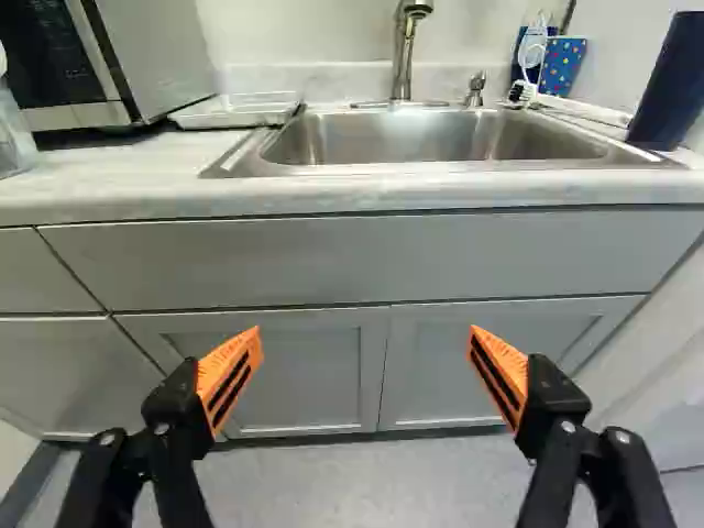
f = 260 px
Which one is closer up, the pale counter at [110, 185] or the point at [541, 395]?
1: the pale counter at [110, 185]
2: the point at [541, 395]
2
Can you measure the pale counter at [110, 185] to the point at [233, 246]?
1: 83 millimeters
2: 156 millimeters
2
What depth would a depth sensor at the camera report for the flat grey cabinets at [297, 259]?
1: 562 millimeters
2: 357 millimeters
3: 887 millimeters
2
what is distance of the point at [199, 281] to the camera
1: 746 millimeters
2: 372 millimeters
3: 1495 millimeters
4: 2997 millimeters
2
